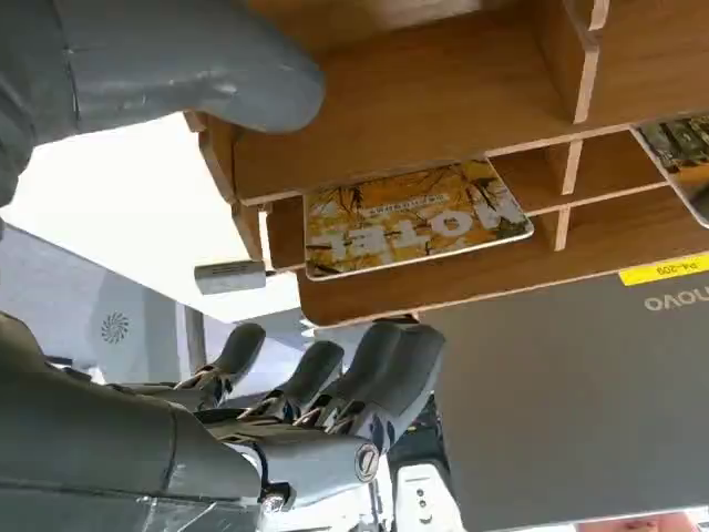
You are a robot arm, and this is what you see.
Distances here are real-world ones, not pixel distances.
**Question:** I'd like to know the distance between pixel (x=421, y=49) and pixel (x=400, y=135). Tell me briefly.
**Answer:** roughly 3.8 centimeters

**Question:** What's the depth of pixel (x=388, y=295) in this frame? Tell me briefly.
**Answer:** 17.7 centimeters or so.

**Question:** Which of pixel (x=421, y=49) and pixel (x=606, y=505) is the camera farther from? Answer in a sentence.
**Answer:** Pixel (x=606, y=505) is deeper.

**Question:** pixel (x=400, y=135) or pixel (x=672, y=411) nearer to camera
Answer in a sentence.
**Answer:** Pixel (x=400, y=135) is closer.

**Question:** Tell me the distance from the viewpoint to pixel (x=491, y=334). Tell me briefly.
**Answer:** 33.5 centimeters, roughly.

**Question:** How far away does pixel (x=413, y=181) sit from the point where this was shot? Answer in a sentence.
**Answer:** It's 13.6 centimeters away.

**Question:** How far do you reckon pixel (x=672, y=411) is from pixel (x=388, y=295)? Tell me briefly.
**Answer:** About 21.4 centimeters apart.

